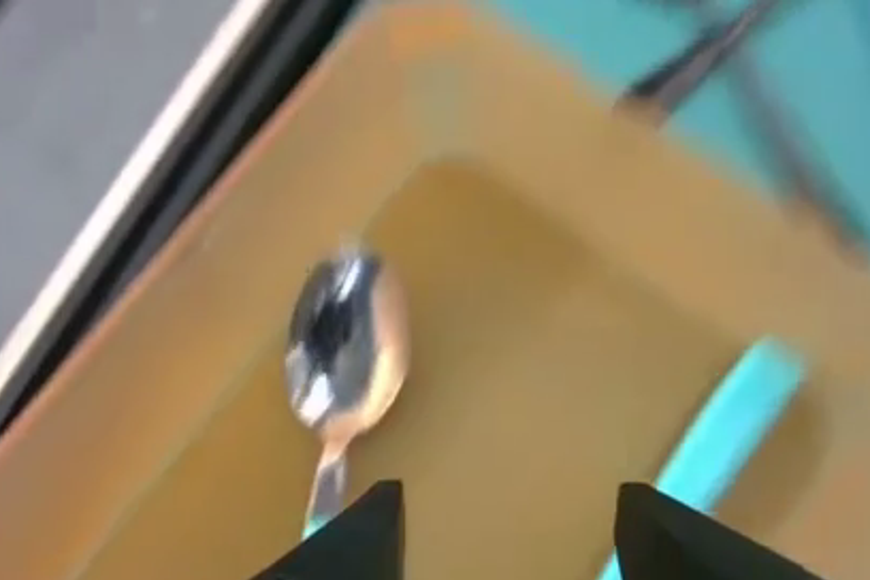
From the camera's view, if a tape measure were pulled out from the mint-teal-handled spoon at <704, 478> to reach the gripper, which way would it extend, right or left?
left

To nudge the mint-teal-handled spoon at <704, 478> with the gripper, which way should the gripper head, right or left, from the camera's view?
right

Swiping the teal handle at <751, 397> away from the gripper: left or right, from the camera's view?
right

